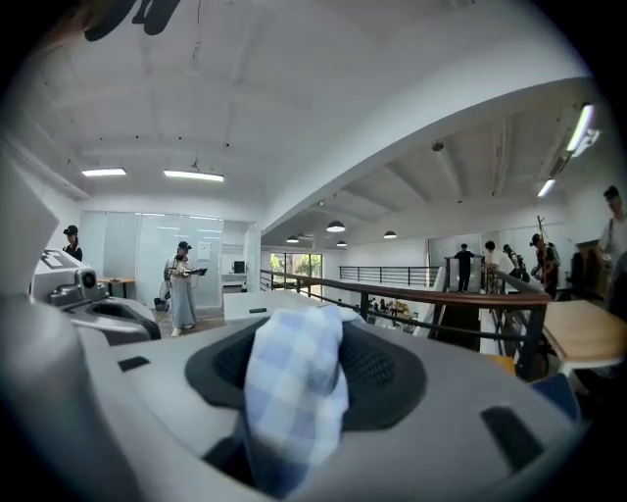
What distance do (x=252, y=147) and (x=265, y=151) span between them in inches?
11.55

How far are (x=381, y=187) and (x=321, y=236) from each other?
3434mm

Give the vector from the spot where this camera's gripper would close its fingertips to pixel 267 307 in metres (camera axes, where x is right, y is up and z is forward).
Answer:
(-0.439, -0.527, 1.316)

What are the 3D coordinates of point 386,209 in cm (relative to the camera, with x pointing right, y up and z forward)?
(304.5, 167.5, 555.4)

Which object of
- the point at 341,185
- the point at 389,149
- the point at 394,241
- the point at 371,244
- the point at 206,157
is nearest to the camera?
the point at 389,149

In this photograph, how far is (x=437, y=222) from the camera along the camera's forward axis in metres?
4.723

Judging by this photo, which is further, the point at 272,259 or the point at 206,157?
the point at 272,259

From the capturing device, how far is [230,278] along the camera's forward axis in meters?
5.319

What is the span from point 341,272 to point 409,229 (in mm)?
3827

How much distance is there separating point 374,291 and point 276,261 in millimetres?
6301

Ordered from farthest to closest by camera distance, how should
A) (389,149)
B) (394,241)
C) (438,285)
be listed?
(394,241), (438,285), (389,149)

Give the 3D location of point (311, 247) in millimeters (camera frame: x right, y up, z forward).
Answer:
(-33, 130, 6747)

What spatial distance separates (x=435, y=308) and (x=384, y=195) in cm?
398.7

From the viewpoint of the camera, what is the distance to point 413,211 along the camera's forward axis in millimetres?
5413

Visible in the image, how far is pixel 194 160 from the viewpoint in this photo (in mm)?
2736

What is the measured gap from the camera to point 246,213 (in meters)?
3.867

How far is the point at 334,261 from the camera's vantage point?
24.447 feet

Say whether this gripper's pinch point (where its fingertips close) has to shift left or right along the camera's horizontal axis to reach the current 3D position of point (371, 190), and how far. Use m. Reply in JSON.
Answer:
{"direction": "right", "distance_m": 2.010}

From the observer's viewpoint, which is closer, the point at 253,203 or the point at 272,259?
the point at 253,203

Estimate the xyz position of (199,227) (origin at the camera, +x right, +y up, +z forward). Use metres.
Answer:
(-2.885, 0.577, 3.257)

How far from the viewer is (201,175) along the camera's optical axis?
7.426 feet

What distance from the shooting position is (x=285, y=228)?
6375 millimetres

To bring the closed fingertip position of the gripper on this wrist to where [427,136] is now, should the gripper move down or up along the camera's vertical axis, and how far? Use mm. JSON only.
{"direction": "up", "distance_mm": 913}

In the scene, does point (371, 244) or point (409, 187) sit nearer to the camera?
point (409, 187)

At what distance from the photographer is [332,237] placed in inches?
282.22

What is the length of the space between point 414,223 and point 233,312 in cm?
677.0

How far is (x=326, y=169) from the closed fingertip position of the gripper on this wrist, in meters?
1.925
